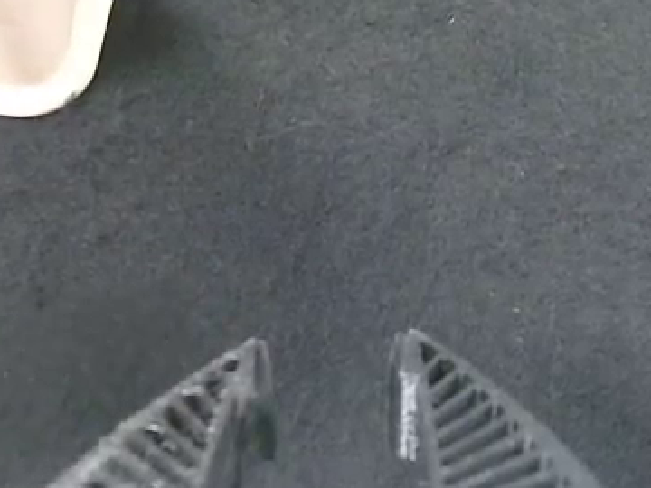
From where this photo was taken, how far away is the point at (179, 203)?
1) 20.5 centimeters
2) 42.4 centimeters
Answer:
1
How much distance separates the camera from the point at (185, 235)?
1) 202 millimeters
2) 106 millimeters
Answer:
1
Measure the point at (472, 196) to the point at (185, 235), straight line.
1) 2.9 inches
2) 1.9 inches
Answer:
1
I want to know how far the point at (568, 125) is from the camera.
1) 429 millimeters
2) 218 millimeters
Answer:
2
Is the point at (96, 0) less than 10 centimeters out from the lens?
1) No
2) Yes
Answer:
1
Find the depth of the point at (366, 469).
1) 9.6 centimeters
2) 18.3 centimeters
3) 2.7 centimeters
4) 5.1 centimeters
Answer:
2
